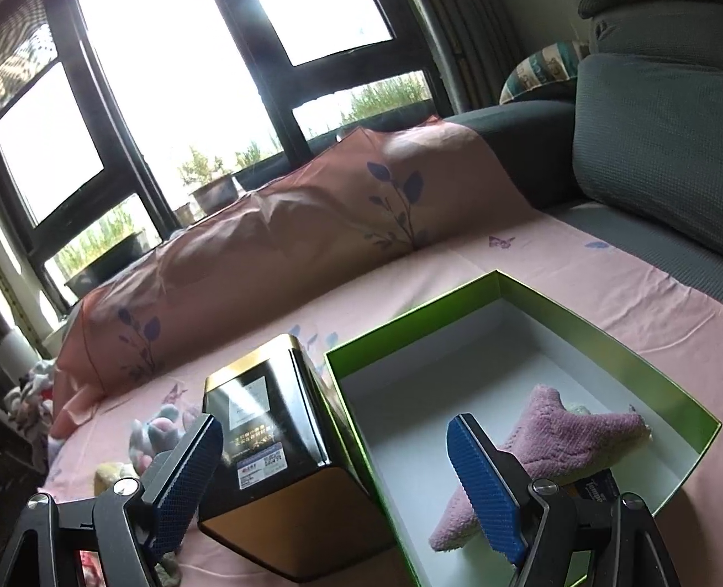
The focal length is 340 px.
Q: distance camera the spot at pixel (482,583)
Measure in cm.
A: The camera is 15.0 centimeters from the spot at pixel (482,583).
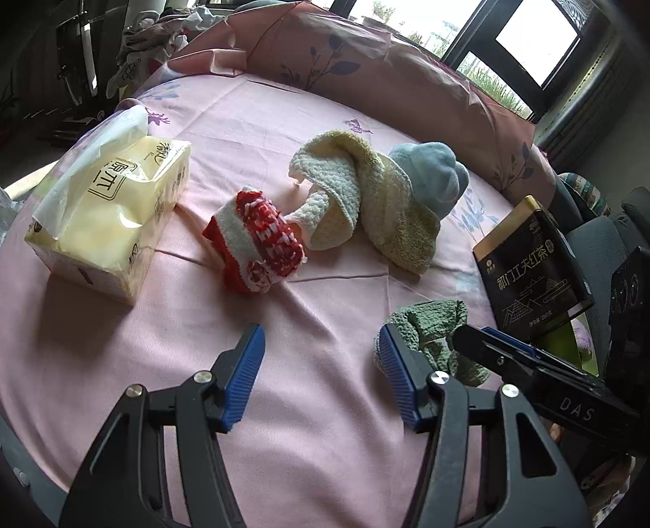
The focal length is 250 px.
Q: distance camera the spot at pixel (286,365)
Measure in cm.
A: The camera is 14.8 centimeters from the spot at pixel (286,365).
